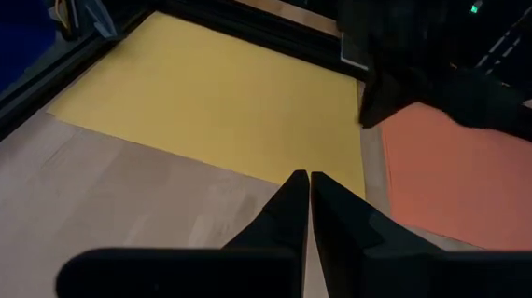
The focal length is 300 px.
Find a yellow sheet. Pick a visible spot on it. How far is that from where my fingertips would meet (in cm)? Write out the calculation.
Where the fingertips would meet: at (308, 186), depth ≈ 11.0 cm
Yellow sheet: at (194, 93), depth ≈ 34.3 cm
Forward = object depth − fingertip depth = 34.3 − 11.0 = 23.3 cm
Right of the fingertips ≈ -10.8 cm
Down from the fingertips ≈ -6.5 cm
Total distance = √(forward² + right² + down²) = √(23.3² + (-10.8)² + (-6.5)²) = 26.5 cm
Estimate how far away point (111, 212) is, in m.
0.231
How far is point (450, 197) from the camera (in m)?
0.349
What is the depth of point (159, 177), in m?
0.263
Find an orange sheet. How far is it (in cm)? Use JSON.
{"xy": [482, 189], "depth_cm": 37.3}
